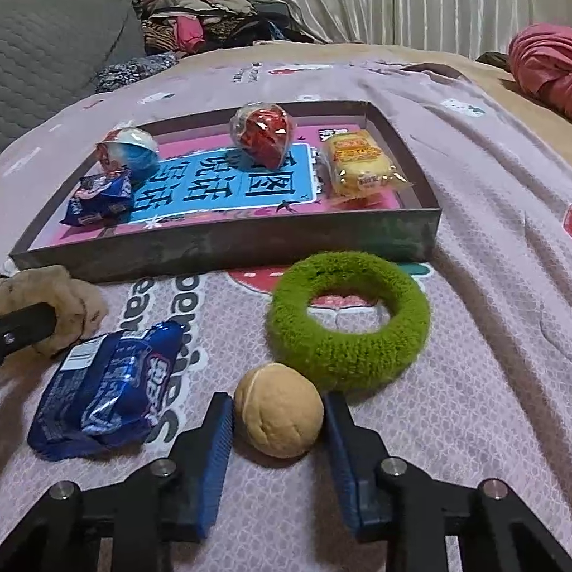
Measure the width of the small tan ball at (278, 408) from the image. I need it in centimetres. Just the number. 2.7
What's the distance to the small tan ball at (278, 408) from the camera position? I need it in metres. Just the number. 0.104
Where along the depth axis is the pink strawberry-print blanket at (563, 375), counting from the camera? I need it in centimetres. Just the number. 11.8
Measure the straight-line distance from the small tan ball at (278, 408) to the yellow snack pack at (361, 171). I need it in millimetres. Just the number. 171
